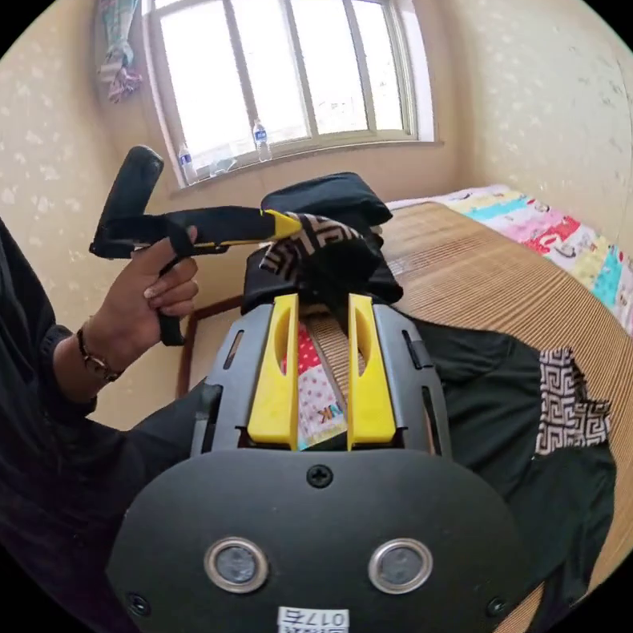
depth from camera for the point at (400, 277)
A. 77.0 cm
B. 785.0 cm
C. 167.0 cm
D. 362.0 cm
A.
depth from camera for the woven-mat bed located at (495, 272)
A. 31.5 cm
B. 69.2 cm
B.
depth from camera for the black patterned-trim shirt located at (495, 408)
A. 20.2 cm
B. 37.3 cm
B.
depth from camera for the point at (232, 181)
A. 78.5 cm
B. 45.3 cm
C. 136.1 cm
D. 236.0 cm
C.
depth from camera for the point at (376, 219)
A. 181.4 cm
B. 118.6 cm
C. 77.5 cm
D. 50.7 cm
C.
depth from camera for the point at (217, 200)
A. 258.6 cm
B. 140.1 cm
B.
